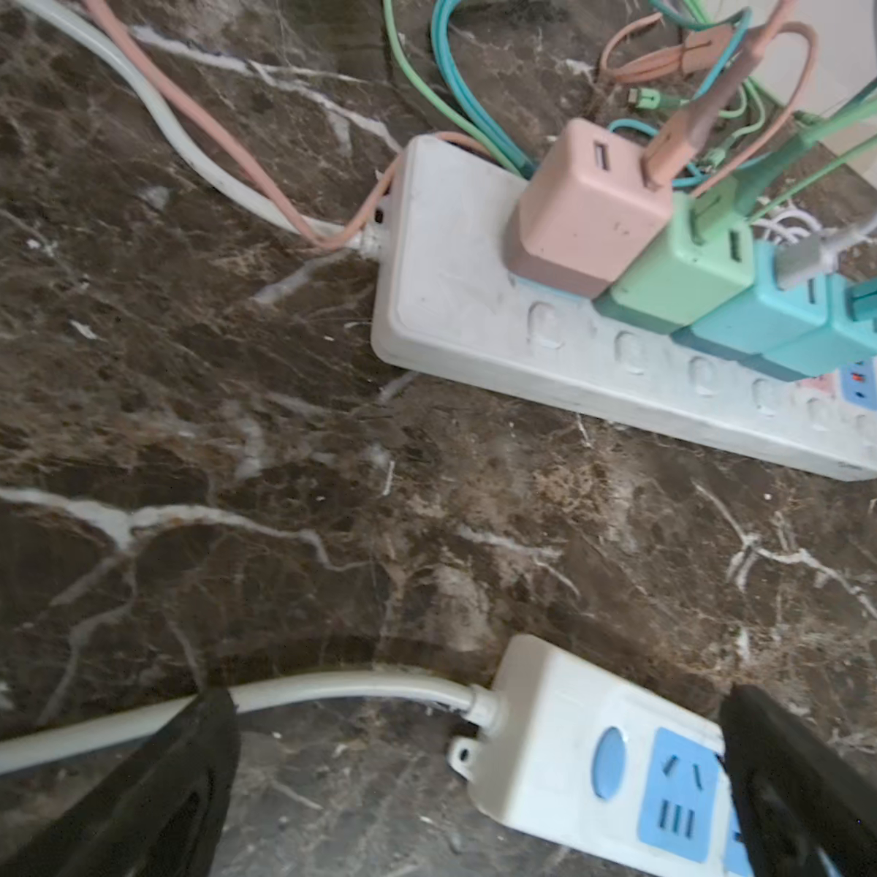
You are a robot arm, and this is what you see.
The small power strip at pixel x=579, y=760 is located 3 in from the end effector's fingertips.
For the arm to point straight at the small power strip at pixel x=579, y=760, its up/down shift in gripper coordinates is 3 in down.
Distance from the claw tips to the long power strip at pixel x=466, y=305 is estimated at 5 in.
